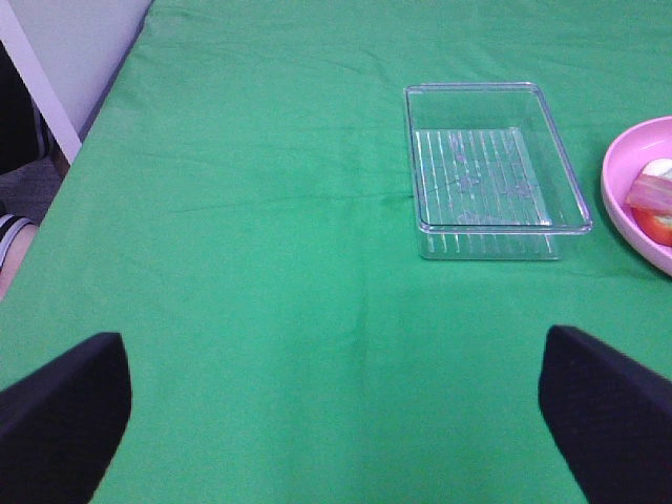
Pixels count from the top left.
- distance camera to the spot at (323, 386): 0.371 m.
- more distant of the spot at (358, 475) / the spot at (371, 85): The spot at (371, 85).
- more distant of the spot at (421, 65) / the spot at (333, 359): The spot at (421, 65).
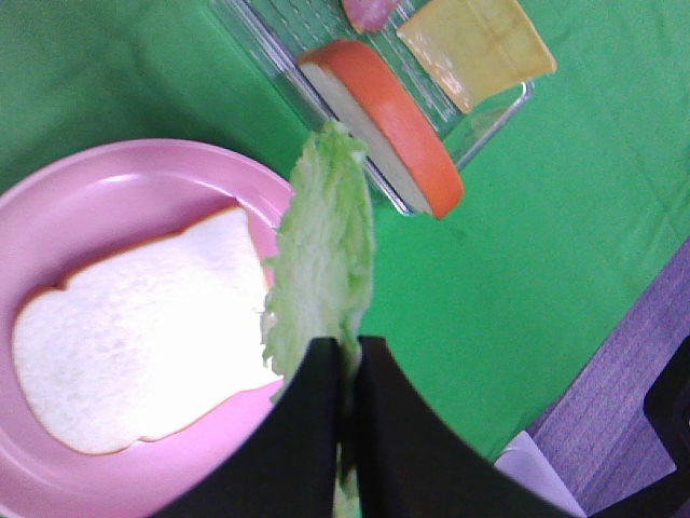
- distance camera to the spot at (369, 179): 0.329 m.
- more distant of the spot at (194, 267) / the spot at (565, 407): The spot at (565, 407).
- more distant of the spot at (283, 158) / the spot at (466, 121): The spot at (466, 121).
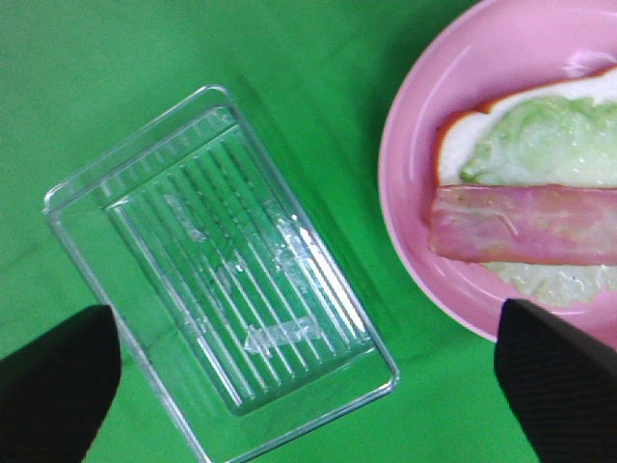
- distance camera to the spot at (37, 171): 0.329 m.
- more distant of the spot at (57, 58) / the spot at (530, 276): The spot at (57, 58).
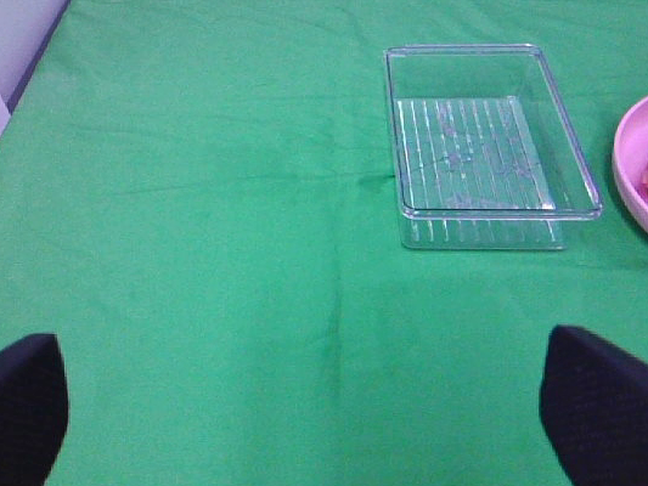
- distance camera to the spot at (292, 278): 0.427 m.
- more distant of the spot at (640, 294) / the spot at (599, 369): The spot at (640, 294).
